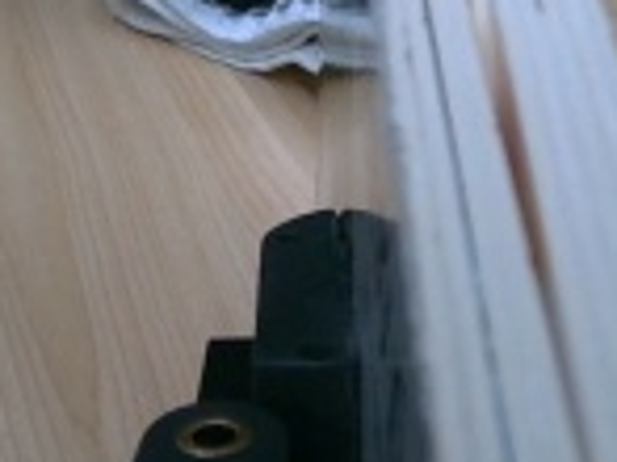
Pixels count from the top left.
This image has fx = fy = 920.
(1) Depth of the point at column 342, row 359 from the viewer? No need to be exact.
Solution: 9 cm
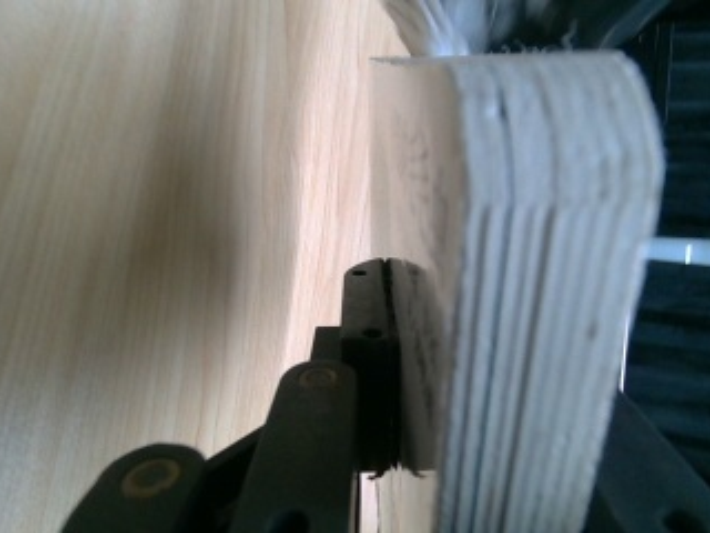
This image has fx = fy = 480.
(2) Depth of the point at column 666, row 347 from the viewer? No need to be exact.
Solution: 214 cm
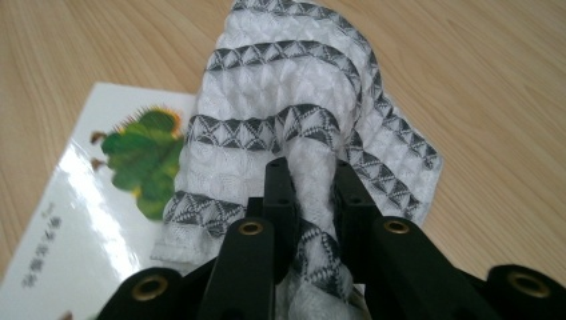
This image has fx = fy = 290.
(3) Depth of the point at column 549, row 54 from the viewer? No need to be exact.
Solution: 22 cm
